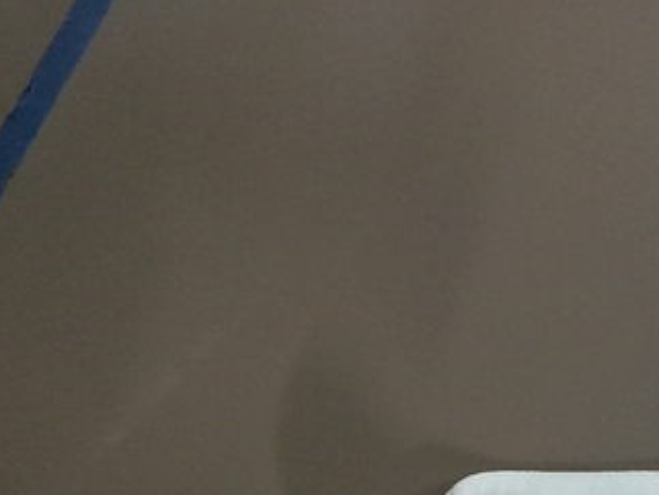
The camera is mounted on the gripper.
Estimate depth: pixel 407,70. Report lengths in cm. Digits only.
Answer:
30.4
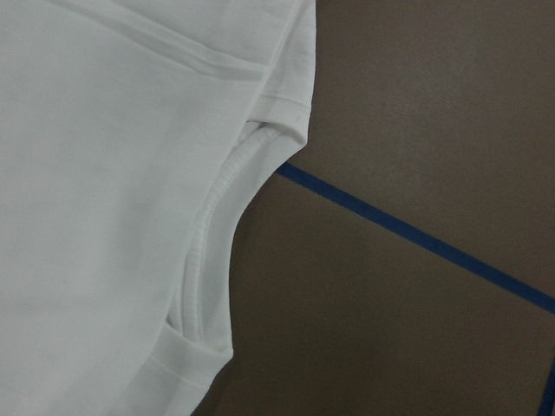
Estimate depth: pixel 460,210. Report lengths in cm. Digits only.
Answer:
28.0
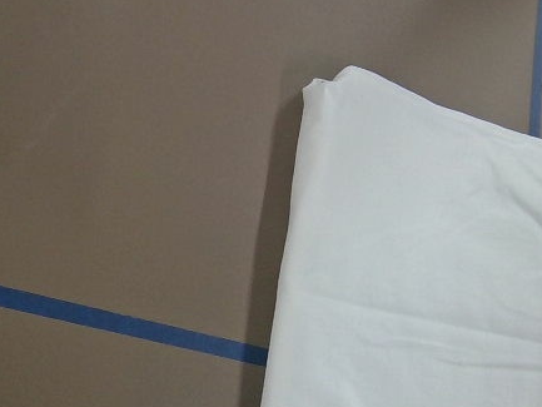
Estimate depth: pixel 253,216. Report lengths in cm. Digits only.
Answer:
34.6
